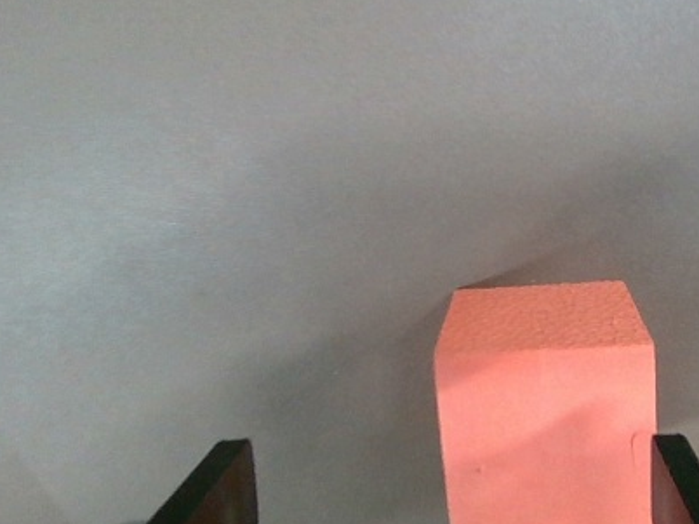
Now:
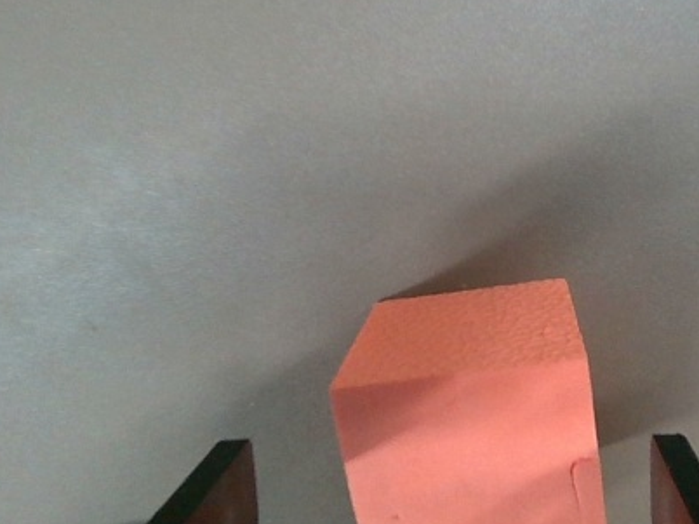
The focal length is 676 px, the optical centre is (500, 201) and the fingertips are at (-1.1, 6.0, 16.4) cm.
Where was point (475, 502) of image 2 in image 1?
[548, 461]
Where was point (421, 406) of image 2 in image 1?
[509, 376]
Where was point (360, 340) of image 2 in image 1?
[450, 319]
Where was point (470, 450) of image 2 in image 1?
[548, 416]
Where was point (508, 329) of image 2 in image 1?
[580, 318]
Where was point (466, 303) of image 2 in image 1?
[538, 295]
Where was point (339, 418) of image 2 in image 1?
[439, 381]
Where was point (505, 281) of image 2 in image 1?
[568, 279]
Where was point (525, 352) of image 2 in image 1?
[600, 337]
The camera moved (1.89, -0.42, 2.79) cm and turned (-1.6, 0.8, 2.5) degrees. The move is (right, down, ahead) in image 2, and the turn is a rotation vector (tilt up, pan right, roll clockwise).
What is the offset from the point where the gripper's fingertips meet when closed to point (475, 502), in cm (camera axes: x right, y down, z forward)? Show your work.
In image 1: (548, 461)
Lens distortion: small
With the camera's turn undone = (548, 461) rotated by (1.6, -0.8, -2.5) degrees = (549, 437)
Parallax in x = 549 − 475 = 74 px
Pixels from centre = 549 − 500 = 49 px
Depth = (focal length × move right − pixels from centre × move ahead) / parallax = (676 × 1.89 − 49 × 2.79) / 74 = (1277.64 − 136.71) / 74 = 1140.93 / 74 = 15.4 cm
Right of the camera = (x − centre x) × depth / focal length = (475 − 500) × 15.4 / 676 = -0.6 cm
Down from the camera = (y − centre y) × depth / focal length = (502 − 201) × 15.4 / 676 = 6.9 cm
Offset = (right, down, depth) − fingertips = (-0.6, 6.9, 15.4) − (-1.1, 6.0, 16.4) = (0.5, 0.9, -1.0) cm
Between the fingers? yes
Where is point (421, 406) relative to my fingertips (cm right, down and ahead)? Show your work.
In image 1: (509, 376)
Lens distortion: small
With the camera's turn undone = (509, 376) rotated by (1.6, -0.8, -2.5) degrees = (507, 356)
Parallax in x = 507 − 421 = 86 px
Pixels from centre = 507 − 500 = 7 px
Depth = (focal length × move right − pixels from centre × move ahead) / parallax = (676 × 1.89 − 7 × 2.79) / 86 = (1277.64 − 19.53) / 86 = 1258.11 / 86 = 14.6 cm
Right of the camera = (x − centre x) × depth / focal length = (421 − 500) × 14.6 / 676 = -1.7 cm
Down from the camera = (y − centre y) × depth / focal length = (406 − 201) × 14.6 / 676 = 4.4 cm
Offset = (right, down, depth) − fingertips = (-1.7, 4.4, 14.6) − (-1.1, 6.0, 16.4) = (-0.6, -1.6, -1.8) cm
Between the fingers? maybe
